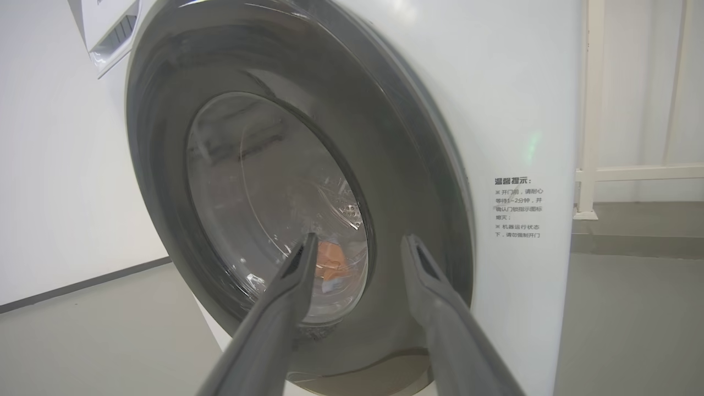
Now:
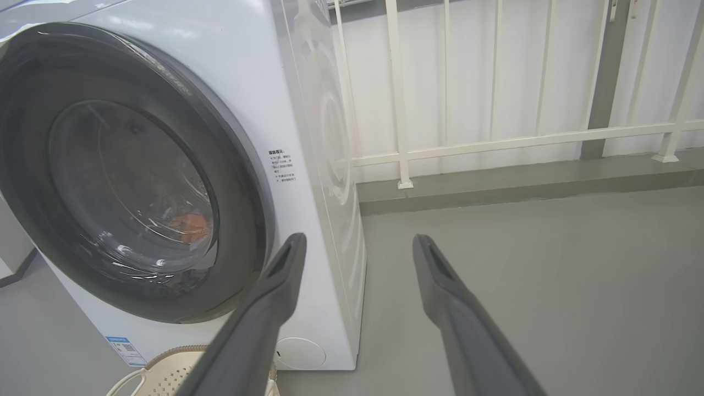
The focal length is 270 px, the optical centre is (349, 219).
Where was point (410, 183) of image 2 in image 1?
[593, 213]
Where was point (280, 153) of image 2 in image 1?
[521, 183]
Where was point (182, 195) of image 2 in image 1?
[322, 221]
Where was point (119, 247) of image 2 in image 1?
[248, 276]
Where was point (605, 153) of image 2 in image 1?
out of view
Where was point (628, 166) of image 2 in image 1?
out of view
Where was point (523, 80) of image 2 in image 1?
out of view
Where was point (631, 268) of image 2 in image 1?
out of view
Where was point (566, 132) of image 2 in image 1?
out of view
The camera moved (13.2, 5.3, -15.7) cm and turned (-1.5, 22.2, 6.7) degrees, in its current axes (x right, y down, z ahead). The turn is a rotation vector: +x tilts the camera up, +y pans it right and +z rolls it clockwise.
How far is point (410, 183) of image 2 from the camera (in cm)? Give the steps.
Match in image 1: (593, 213)
Lens distortion: too large to triangulate
Depth by eye: about 129.8 cm
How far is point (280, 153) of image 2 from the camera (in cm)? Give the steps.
Match in image 1: (521, 183)
Lens distortion: small
Corrected for the turn = (521, 183) rotated by (1.5, -22.2, -6.7) degrees = (394, 170)
Parallax in x = 394 - 280 = 114 px
Pixels from centre = 394 - 349 = 45 px
Depth = (focal length * move right - pixels from centre * move ahead) / parallax = (270 * 13.2 - 45 * (-15.7)) / 114 = (3564 - (-706.5)) / 114 = 4270.5 / 114 = 37.5 cm
